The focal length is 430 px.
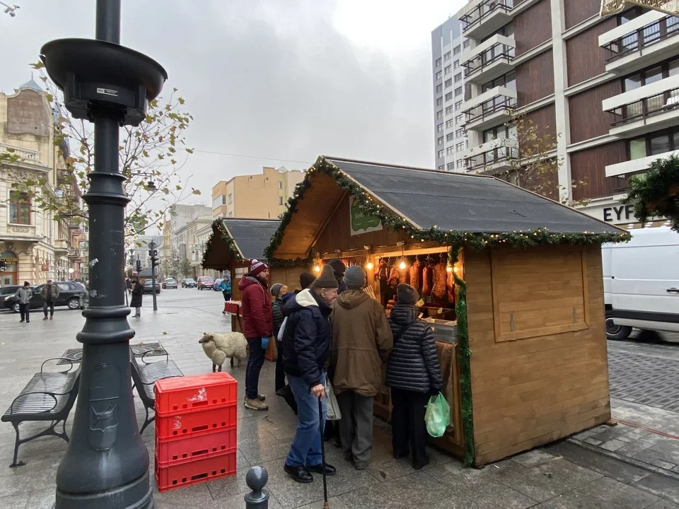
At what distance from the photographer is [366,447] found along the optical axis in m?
4.15

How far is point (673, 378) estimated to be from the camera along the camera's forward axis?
734 cm

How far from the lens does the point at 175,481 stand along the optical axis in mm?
3740

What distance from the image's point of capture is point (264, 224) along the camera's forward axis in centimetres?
1114

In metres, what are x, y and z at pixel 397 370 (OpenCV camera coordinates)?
(0.57, 1.13, 4.20)

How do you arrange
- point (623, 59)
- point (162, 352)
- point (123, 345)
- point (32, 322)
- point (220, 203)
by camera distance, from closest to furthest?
point (123, 345) < point (162, 352) < point (32, 322) < point (623, 59) < point (220, 203)

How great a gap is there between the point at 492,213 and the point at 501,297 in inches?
40.3

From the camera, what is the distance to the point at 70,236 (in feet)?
188

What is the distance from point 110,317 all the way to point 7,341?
12809 millimetres

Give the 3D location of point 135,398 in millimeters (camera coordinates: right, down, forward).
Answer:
(-3228, 2277, 6770)

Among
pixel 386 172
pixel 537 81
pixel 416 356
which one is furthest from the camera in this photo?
pixel 537 81

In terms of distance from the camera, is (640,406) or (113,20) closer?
(113,20)

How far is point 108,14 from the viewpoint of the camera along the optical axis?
119 inches

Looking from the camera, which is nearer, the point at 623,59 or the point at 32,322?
the point at 32,322

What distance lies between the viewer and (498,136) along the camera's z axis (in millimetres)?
30750

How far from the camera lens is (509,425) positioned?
4.38m

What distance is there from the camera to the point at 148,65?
2986 millimetres

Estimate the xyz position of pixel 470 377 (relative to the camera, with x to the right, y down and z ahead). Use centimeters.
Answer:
(127, 119, 415)

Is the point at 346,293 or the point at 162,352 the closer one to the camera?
the point at 346,293

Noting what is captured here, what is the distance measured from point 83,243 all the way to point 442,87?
65163 mm

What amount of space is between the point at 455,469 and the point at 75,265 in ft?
254

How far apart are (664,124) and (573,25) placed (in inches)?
334

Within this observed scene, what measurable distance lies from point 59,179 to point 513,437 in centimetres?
870
